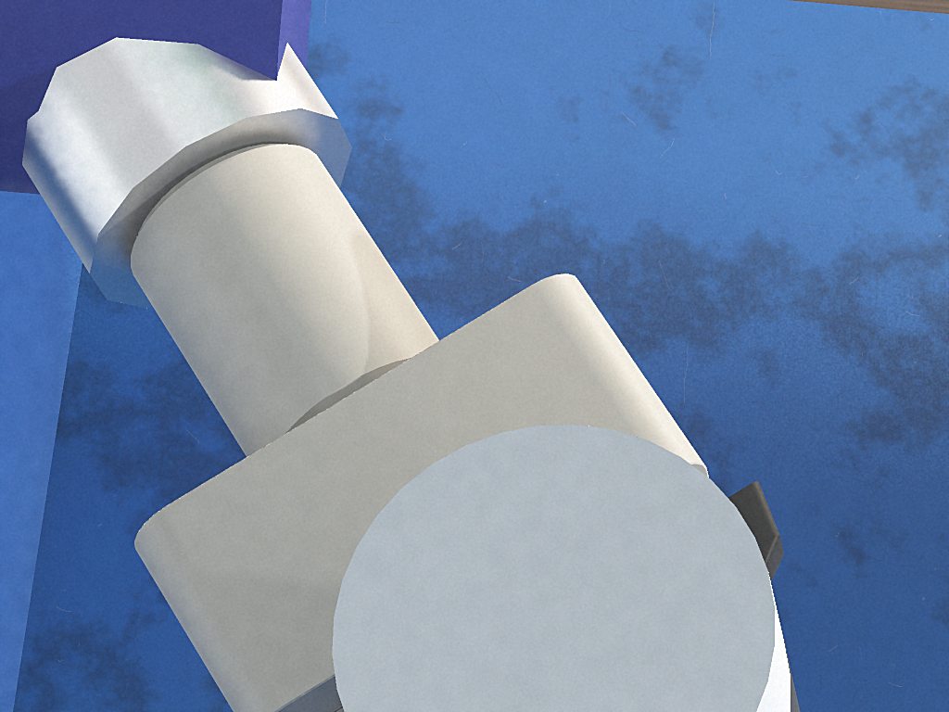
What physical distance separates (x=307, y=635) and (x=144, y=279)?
115 mm

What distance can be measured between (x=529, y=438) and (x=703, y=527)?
0.133 feet

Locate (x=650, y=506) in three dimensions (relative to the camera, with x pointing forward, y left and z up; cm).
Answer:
(79.7, -3.5, -3.0)

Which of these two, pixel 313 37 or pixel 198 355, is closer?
pixel 198 355

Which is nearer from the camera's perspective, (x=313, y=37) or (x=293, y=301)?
(x=293, y=301)

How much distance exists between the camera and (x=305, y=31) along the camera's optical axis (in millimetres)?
1077

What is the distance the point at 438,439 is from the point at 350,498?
0.025 metres

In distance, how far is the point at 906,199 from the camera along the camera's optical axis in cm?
208.1

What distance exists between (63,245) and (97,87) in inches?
39.08

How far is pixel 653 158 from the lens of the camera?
209.1 cm

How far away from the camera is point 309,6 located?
42.62 inches

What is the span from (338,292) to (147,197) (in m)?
0.056

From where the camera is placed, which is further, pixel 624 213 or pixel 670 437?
pixel 624 213

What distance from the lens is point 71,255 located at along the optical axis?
201.4 centimetres

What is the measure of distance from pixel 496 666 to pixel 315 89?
261mm

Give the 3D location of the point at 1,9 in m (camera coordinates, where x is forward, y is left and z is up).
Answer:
(0.996, 0.117, 0.086)

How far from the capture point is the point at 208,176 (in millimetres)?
987

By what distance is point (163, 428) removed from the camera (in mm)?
2016

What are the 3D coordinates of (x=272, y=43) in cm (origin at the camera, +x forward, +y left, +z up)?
(99.4, 5.0, 7.7)

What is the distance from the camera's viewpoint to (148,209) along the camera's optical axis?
0.995 meters

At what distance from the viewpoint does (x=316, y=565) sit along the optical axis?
3.087ft
